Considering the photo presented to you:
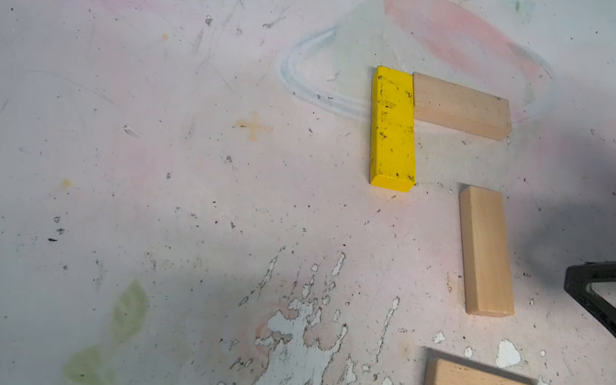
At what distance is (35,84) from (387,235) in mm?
225

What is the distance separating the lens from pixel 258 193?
24.0 cm

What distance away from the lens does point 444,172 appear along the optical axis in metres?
0.276

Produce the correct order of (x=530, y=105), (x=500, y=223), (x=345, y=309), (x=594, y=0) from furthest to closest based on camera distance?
1. (x=594, y=0)
2. (x=530, y=105)
3. (x=500, y=223)
4. (x=345, y=309)

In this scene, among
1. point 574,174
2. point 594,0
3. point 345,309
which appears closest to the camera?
point 345,309

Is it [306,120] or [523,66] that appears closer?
[306,120]

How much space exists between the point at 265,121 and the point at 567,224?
257 millimetres

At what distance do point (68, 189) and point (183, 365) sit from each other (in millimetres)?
112

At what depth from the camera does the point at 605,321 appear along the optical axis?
176mm

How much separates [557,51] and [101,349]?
0.458m

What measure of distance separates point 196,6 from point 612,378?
15.75 inches

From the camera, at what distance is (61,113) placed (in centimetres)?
24.1

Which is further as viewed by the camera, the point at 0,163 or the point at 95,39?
the point at 95,39

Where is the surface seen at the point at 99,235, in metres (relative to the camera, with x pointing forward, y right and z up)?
(0.214, -0.112, -0.024)

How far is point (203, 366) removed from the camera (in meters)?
0.192

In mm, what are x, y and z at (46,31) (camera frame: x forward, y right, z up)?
(262, -154, 87)

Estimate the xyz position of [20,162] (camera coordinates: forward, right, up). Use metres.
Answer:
(0.224, -0.152, 0.012)

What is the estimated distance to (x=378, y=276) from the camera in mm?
230

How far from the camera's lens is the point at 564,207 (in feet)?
0.938

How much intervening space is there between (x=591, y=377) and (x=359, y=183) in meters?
0.220

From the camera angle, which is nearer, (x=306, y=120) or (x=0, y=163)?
(x=0, y=163)

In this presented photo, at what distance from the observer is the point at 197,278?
211 mm

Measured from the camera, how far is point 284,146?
0.259m
